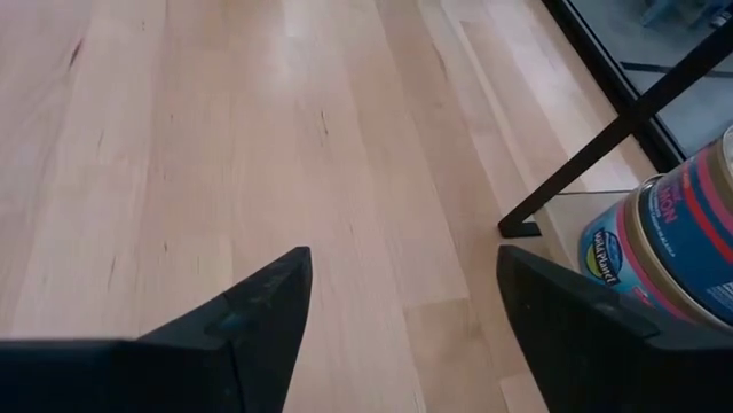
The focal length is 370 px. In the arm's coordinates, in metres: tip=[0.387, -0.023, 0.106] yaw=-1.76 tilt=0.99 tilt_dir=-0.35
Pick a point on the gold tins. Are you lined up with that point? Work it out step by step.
Gold tins: pixel (670, 246)
Spot straight below the gripper: (336, 355)
Error right in the image ≈ 0.129 m
Error up in the image ≈ 0.031 m
Image right, in the arm's axes = (cos(yaw), sin(yaw)) = (cos(-1.76), sin(-1.76)) = (-0.188, -0.982)
Image up, in the arm's axes = (-sin(yaw), cos(yaw)) = (0.982, -0.188)
Move = error right × image right + error up × image up = 0.129 × (-0.188, -0.982) + 0.031 × (0.982, -0.188) = (0.006, -0.133) m
New position = tip + move = (0.387, -0.023) + (0.006, -0.133) = (0.393, -0.156) m
Distance to move = √(0.006² + (-0.133)²) = 0.133 m
Lined up (within 0.02 m)? 0.133 ≥ 0.02, so no
